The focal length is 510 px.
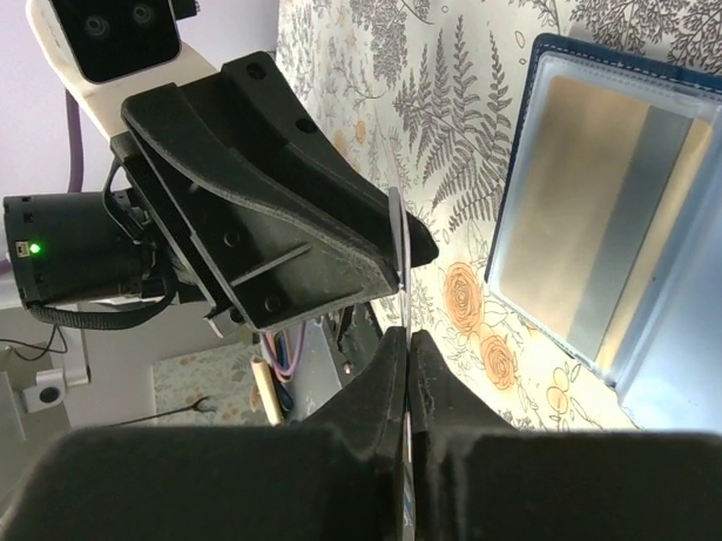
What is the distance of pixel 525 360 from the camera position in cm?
22.2

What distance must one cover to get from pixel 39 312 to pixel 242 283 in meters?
0.132

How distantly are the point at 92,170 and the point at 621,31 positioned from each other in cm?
67.7

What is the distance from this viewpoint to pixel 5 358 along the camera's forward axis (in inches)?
29.73

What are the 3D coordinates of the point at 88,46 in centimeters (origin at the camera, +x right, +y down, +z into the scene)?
(-10.1, -8.4, 20.1)

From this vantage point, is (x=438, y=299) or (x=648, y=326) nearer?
(x=648, y=326)

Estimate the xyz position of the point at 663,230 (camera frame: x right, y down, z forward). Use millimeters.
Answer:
(86, -11, 136)

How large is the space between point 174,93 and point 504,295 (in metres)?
0.149

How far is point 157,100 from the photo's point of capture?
18.8 cm

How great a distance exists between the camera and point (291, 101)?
0.207 m

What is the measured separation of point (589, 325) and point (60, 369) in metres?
0.844

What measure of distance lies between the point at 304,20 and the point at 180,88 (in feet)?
1.096

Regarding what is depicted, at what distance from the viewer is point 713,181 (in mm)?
121

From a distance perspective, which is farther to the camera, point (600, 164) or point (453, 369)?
point (453, 369)

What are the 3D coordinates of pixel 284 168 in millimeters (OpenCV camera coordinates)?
(-28, -38, 192)

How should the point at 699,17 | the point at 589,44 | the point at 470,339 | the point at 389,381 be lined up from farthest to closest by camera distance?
the point at 470,339 → the point at 589,44 → the point at 699,17 → the point at 389,381

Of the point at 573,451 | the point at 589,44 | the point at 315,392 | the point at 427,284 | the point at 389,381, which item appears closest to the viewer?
the point at 573,451

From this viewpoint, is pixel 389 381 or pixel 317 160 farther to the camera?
pixel 317 160

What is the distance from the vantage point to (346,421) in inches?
3.08

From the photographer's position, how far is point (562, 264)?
175mm

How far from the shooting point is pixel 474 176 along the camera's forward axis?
24.5cm

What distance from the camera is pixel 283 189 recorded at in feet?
0.562

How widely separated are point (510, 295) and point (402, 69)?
0.558 ft
